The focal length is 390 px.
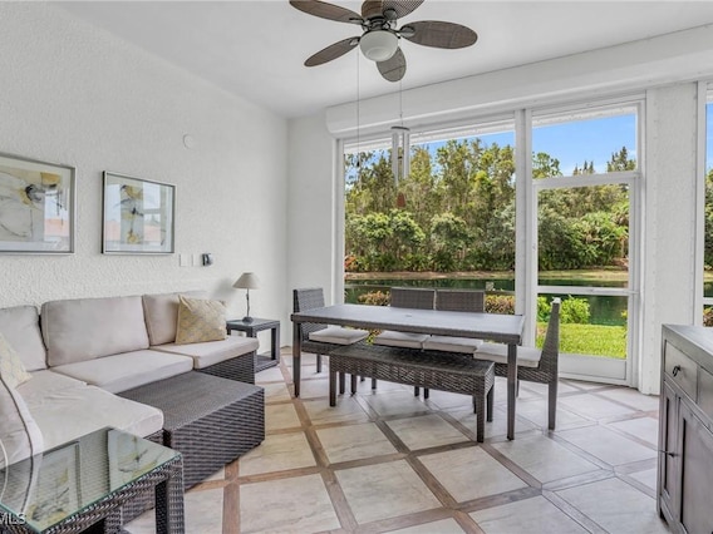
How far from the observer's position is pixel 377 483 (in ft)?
7.00

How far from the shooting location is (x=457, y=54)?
3519 millimetres

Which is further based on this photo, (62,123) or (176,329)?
(176,329)

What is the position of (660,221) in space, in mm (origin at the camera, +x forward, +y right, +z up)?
(3542, 2652, 400)

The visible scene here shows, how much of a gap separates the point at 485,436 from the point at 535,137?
9.81ft

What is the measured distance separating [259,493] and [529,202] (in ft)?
11.6

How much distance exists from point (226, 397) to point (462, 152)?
3.57 meters

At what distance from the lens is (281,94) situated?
4.35 m

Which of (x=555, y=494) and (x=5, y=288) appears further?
(x=5, y=288)

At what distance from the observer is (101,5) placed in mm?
2733

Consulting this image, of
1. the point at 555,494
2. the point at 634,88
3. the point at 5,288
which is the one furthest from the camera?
the point at 634,88

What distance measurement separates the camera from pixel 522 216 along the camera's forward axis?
408 centimetres

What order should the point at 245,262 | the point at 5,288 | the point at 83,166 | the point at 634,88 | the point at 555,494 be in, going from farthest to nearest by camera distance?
the point at 245,262
the point at 634,88
the point at 83,166
the point at 5,288
the point at 555,494

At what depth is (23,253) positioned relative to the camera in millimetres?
2574

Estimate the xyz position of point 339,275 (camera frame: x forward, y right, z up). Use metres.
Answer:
(5.05, -0.23, -0.11)

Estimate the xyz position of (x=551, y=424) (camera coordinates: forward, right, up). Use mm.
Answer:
(2802, 1359, -1101)

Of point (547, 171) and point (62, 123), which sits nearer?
point (62, 123)

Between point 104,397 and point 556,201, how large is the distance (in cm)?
411

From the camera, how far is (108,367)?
2498 millimetres

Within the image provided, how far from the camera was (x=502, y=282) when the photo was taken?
426 cm

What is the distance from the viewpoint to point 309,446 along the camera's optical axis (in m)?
2.52

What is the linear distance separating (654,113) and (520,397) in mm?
2751

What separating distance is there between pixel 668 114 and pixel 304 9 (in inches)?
129
